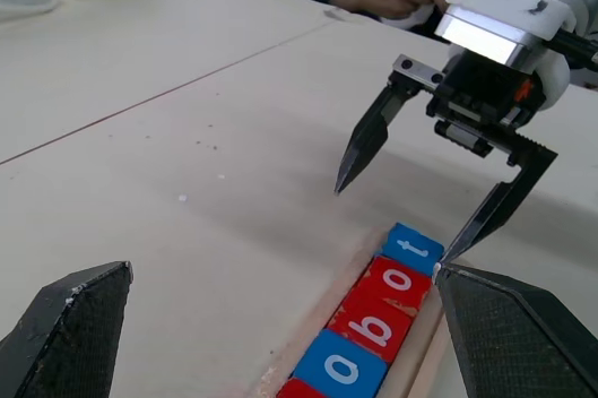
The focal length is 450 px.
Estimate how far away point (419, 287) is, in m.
0.23
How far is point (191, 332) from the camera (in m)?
0.19
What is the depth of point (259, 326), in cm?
20.1
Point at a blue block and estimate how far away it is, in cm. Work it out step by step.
Position in the image: (337, 368)
Edge pixels: (307, 350), (376, 392)
Span in the image = √((376 − 307)² + (392 − 350)²) = 81 px
True span ≈ 3.1 cm
Distance from the camera = focal length × true span ÷ span in the image = 450 × 3.1 ÷ 81 = 17.2 cm
